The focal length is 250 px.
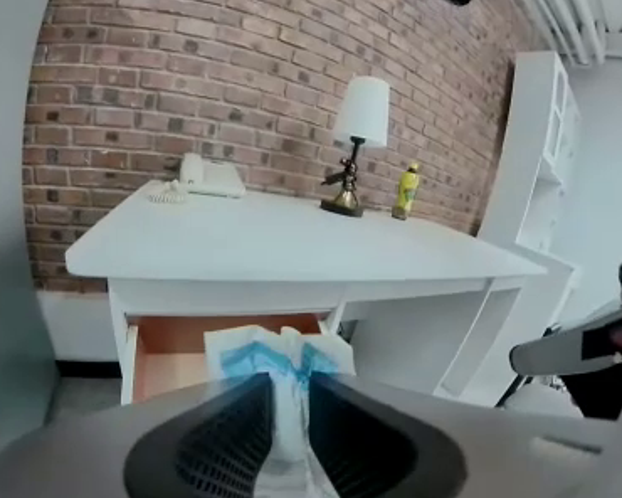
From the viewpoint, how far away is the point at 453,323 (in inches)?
28.51

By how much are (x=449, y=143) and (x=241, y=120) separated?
1049mm

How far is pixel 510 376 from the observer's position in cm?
116.3

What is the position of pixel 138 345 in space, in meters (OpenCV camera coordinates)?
(-0.231, 0.131, 0.287)

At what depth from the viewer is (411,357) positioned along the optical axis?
2.798ft

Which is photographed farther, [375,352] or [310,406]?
[375,352]

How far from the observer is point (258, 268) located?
24.5cm

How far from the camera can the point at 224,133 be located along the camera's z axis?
0.708 meters

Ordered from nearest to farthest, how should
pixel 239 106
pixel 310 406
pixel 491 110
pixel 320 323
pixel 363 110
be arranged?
pixel 310 406, pixel 320 323, pixel 363 110, pixel 239 106, pixel 491 110

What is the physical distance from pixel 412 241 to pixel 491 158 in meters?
1.369

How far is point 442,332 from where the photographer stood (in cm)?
75.1

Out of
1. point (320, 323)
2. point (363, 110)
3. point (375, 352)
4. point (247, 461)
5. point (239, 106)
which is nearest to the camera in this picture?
point (247, 461)

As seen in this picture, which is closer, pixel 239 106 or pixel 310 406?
pixel 310 406

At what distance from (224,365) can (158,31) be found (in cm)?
86.5

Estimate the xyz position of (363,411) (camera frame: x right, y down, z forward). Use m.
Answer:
(0.017, 0.051, 0.072)

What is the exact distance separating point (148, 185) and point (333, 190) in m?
0.641

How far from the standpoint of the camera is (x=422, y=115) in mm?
1035

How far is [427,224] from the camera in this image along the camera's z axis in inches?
41.41

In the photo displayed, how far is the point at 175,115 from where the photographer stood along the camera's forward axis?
624mm

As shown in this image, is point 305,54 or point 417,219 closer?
point 305,54

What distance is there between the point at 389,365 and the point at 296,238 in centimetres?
81.5

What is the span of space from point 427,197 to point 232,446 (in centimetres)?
135.9

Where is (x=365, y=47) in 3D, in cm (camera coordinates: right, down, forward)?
(21.4, -75.0, 80.3)
